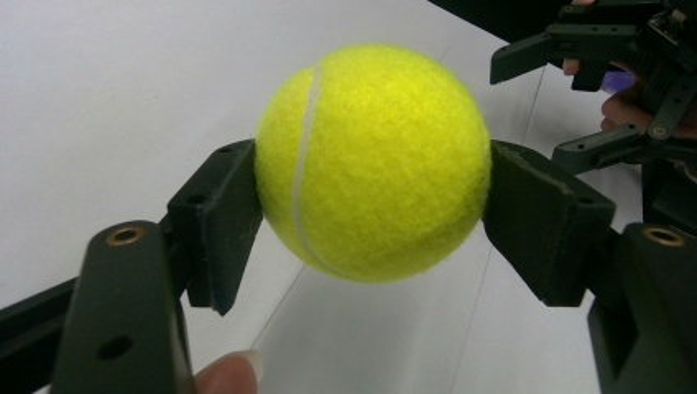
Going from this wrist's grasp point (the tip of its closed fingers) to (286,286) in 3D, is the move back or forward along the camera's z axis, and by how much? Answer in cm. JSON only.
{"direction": "forward", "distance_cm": 7.1}

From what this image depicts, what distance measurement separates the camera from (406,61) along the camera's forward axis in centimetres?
9.1

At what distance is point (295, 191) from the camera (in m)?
0.09

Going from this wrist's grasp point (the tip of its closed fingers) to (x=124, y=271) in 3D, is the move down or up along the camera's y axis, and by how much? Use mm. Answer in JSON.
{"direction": "down", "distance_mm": 18}

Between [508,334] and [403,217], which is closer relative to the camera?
[403,217]

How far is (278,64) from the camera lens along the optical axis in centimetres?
26.6

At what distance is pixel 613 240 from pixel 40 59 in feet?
0.96

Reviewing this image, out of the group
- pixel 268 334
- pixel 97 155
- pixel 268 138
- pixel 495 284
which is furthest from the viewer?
pixel 495 284

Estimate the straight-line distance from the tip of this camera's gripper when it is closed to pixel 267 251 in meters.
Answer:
0.10

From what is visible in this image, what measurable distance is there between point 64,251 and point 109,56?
136 mm

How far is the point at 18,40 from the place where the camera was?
0.22 meters

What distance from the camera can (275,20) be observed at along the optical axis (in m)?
0.29

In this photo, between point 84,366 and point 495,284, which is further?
point 495,284

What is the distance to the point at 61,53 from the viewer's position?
0.717ft

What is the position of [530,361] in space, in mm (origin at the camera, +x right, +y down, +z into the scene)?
(98, 89, 191)

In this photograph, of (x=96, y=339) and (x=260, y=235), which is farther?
(x=260, y=235)

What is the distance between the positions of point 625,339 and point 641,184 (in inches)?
12.17

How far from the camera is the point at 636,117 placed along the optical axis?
0.24 m

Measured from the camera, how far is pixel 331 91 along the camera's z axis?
0.09 m

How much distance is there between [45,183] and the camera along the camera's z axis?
0.570 ft

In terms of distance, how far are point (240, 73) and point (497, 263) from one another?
214 mm

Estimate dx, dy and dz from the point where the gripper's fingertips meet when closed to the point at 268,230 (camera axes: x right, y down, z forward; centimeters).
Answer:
(-4.7, 2.3, 8.4)

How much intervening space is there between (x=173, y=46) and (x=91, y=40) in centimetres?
4.9

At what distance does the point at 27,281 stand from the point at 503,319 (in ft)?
0.76

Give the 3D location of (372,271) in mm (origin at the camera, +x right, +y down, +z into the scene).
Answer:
(6, 20, 94)

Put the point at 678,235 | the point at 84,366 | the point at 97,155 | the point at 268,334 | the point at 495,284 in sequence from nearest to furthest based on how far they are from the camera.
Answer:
the point at 84,366
the point at 678,235
the point at 268,334
the point at 97,155
the point at 495,284

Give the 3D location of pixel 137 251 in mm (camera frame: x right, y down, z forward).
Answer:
(-40, 10, 68)
